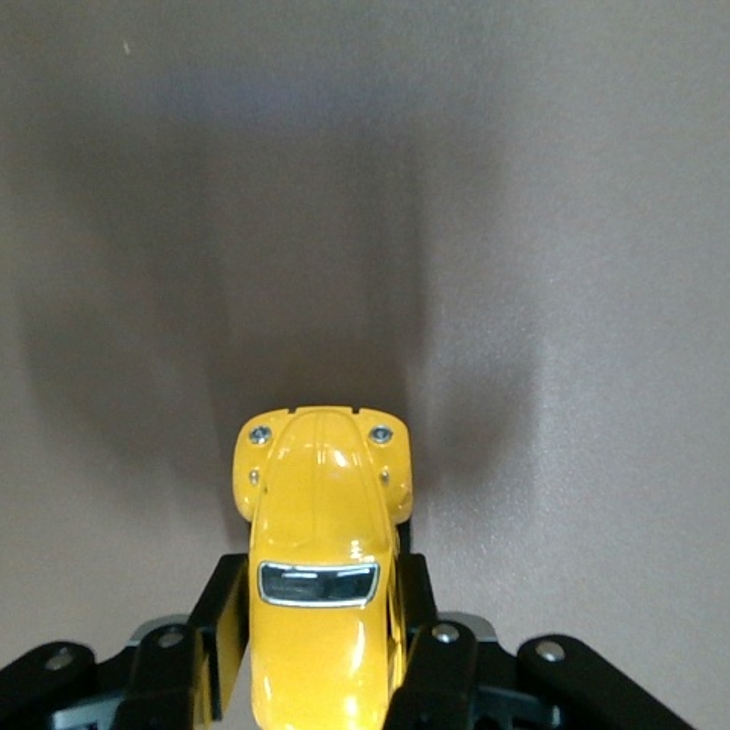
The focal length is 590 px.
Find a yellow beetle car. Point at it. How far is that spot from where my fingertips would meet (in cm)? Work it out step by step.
Where the fingertips would meet: at (324, 581), depth ≈ 16.4 cm
Yellow beetle car: at (323, 479), depth ≈ 13.1 cm
Ahead = object depth - fingertip depth = 13.1 - 16.4 = -3.3 cm
Right of the fingertips ≈ 0.2 cm
Down from the fingertips ≈ -3.5 cm
Straight-line distance = √(ahead² + right² + down²) = √((-3.3)² + 0.2² + (-3.5)²) = 4.8 cm
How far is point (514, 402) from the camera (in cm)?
15.7
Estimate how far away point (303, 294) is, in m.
0.15
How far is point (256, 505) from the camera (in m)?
0.14
